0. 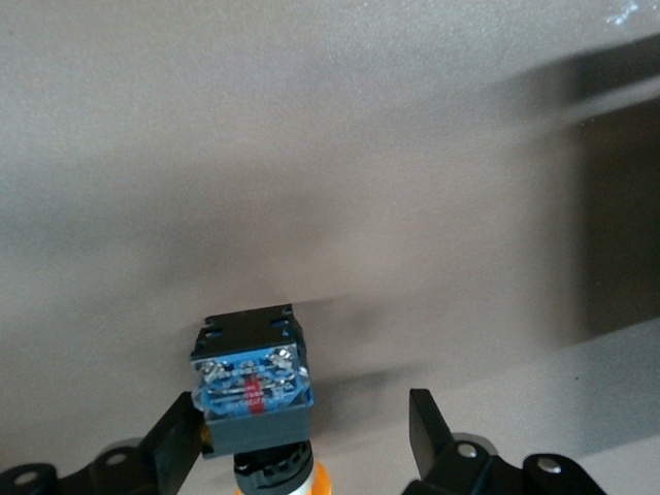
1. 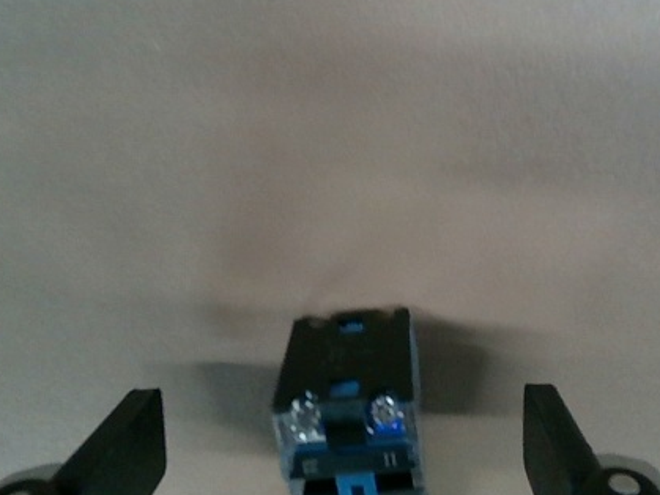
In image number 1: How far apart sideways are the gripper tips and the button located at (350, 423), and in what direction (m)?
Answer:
right by 0.003
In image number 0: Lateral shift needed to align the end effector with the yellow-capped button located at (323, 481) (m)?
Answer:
right by 0.006
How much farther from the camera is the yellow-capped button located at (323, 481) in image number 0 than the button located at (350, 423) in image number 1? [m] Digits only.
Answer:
0.046
